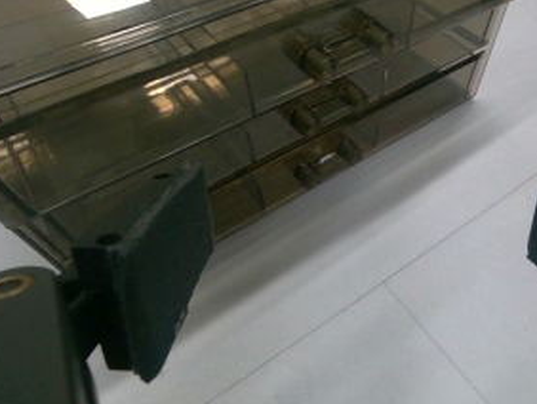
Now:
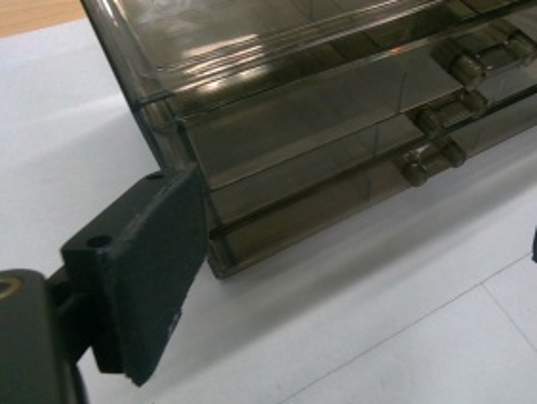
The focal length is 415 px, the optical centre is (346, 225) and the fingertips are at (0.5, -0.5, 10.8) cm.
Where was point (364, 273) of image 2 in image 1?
[261, 284]
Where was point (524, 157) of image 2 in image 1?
[430, 148]
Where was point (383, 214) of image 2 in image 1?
[283, 220]
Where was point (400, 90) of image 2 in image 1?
[248, 90]
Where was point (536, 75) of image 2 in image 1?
[430, 62]
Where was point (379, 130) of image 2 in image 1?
[250, 133]
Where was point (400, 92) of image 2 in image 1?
[249, 92]
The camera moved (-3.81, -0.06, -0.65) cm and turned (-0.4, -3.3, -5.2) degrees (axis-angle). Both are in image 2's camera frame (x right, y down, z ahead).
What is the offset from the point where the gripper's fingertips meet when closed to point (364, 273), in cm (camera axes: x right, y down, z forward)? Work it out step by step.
Same point in image 1: (261, 284)
Lens distortion: small
Corrected for the turn = (261, 284) rotated by (0.4, 3.3, 5.2) degrees = (281, 274)
Shift in x = 281 - 364 = -83 px
Pixels from centre = 281 - 346 = -65 px
Depth = (focal length * move right - pixels from centre * move ahead) / shift = (415 * (-3.81) - (-65) * (-0.65)) / (-83) = (-1581.15 - 42.25) / (-83) = -1623.4 / (-83) = 19.6 cm
Right of the camera = (x - centre x) * depth / focal length = (364 - 346) * 19.6 / 415 = 0.9 cm
Down from the camera = (y - centre y) * depth / focal length = (273 - 225) * 19.6 / 415 = 2.3 cm
From the fingertips = (right, down, depth) - fingertips = (0.9, 2.3, 19.6) - (0.5, -0.5, 10.8) = (0.4, 2.8, 8.8) cm
Between the fingers? no
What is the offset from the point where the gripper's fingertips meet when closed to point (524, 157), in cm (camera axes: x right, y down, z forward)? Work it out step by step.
Same point in image 1: (430, 148)
Lens distortion: small
Corrected for the turn = (430, 148) rotated by (0.4, 3.3, 5.2) degrees = (462, 153)
Shift in x = 462 - 524 = -62 px
Pixels from centre = 462 - 346 = 116 px
Depth = (focal length * move right - pixels from centre * move ahead) / shift = (415 * (-3.81) - 116 * (-0.65)) / (-62) = (-1581.15 - (-75.4)) / (-62) = -1505.75 / (-62) = 24.3 cm
Right of the camera = (x - centre x) * depth / focal length = (524 - 346) * 24.3 / 415 = 10.4 cm
Down from the camera = (y - centre y) * depth / focal length = (157 - 225) * 24.3 / 415 = -4.0 cm
From the fingertips = (right, down, depth) - fingertips = (10.4, -4.0, 24.3) - (0.5, -0.5, 10.8) = (9.9, -3.5, 13.5) cm
Between the fingers? no
